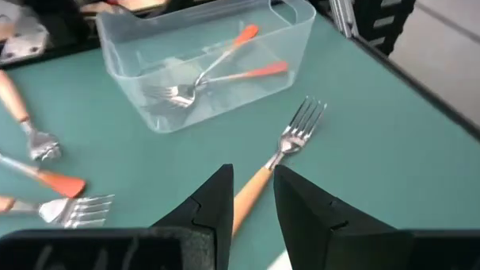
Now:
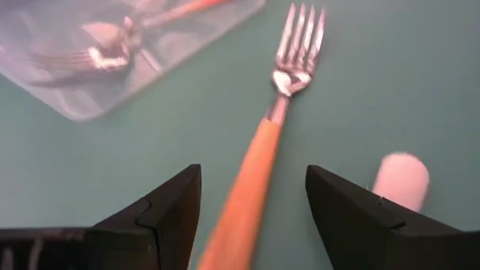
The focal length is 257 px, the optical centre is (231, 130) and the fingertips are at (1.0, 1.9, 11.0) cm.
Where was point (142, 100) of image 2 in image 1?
[197, 131]
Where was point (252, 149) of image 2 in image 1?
[249, 183]
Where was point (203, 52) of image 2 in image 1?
[242, 109]
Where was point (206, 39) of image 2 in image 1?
[247, 100]
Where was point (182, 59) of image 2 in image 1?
[228, 110]
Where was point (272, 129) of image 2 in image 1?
[266, 173]
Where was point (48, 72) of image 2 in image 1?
[145, 98]
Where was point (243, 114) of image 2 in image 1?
[252, 159]
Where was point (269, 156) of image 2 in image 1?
[259, 189]
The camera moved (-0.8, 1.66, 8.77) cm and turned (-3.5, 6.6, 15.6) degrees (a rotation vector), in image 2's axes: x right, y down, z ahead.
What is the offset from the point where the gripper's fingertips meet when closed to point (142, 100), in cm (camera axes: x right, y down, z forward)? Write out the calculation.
In image 1: (197, 131)
Lens distortion: small
Without the rotation = (197, 131) rotated by (3.5, -6.6, -15.6) degrees = (166, 129)
Shift in y = 129 - 100 = 29 px
Pixels from centre = 129 - 130 = -1 px
Depth = (focal length * move down - pixels from centre * move ahead) / shift = (257 * 1.66 - (-1) * 8.77) / 29 = (426.62 - (-8.77)) / 29 = 435.39 / 29 = 15.0 cm
Right of the camera = (x - centre x) * depth / focal length = (142 - 231) * 15.0 / 257 = -5.2 cm
Down from the camera = (y - centre y) * depth / focal length = (100 - 130) * 15.0 / 257 = -1.8 cm
Offset = (right, down, depth) - fingertips = (-5.2, -1.8, 15.0) - (1.0, 1.9, 11.0) = (-6.2, -3.7, 4.0) cm
Is that point where the fingertips would close? no
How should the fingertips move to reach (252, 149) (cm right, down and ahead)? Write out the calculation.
In image 1: (249, 183)
Lens distortion: small, but there's too little parallax to triangulate reliably
Estimated depth: about 11.9 cm
Right of the camera = (x - centre x) * depth / focal length = (252 - 231) * 11.9 / 257 = 1.0 cm
Down from the camera = (y - centre y) * depth / focal length = (149 - 130) * 11.9 / 257 = 0.9 cm
Offset = (right, down, depth) - fingertips = (1.0, 0.9, 11.9) - (1.0, 1.9, 11.0) = (0.0, -1.0, 0.9) cm
Is that point where the fingertips would close? maybe
